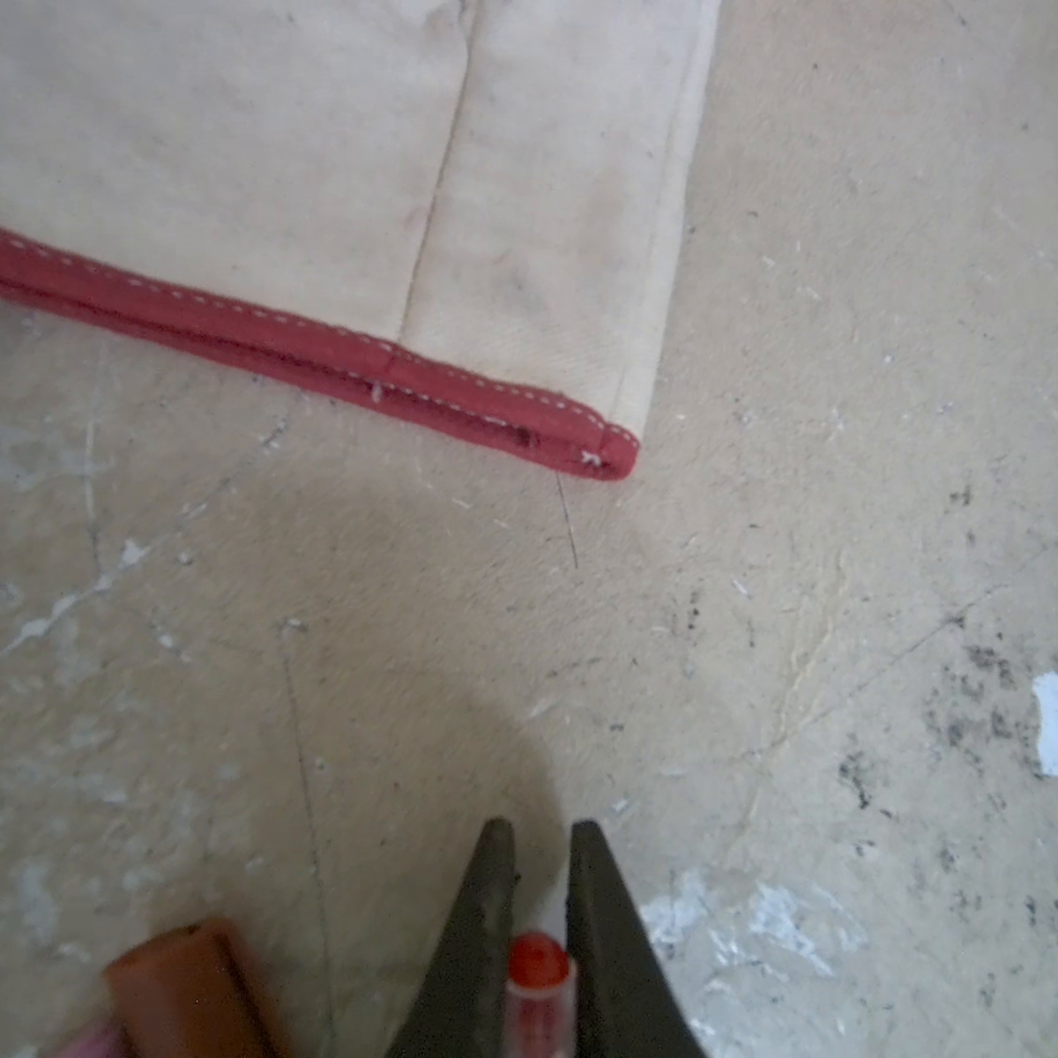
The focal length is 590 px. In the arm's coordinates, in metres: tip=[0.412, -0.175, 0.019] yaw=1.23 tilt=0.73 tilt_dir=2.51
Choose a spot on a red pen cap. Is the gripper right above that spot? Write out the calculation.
Red pen cap: pixel (540, 970)
Going straight down, the gripper lands at: (533, 850)
Gap right in the picture ~ -0.003 m
Gap up in the picture ~ -0.010 m
Picture right, in the arm's axes = (cos(yaw), sin(yaw)) = (cos(1.23), sin(1.23)) = (0.334, 0.942)
Picture up, in the arm's axes = (-sin(yaw), cos(yaw)) = (-0.942, 0.334)
Move = gap right * picture right + gap up * picture up = -0.003 * (0.334, 0.942) + (-0.010) * (-0.942, 0.334) = (0.008, -0.006) m
Goal = tip + move = (0.412, -0.175) + (0.008, -0.006) = (0.420, -0.181) m
Length of the move = sqrt(0.008**2 + (-0.006)**2) = 0.010 m
Lined up (within 0.02 m)? 0.010 < 0.02, so yes
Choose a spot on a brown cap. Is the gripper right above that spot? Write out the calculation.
Brown cap: pixel (193, 990)
Going straight down, the gripper lands at: (533, 850)
Gap right in the picture ~ -0.048 m
Gap up in the picture ~ -0.011 m
Picture right, in the arm's axes = (cos(yaw), sin(yaw)) = (cos(1.23), sin(1.23)) = (0.334, 0.942)
Picture up, in the arm's axes = (-sin(yaw), cos(yaw)) = (-0.942, 0.334)
Move = gap right * picture right + gap up * picture up = -0.048 * (0.334, 0.942) + (-0.011) * (-0.942, 0.334) = (-0.006, -0.049) m
Goal = tip + move = (0.412, -0.175) + (-0.006, -0.049) = (0.406, -0.224) m
Length of the move = sqrt((-0.006)**2 + (-0.049)**2) = 0.049 m
Lined up (within 0.02 m)? 0.049 >= 0.02, so no
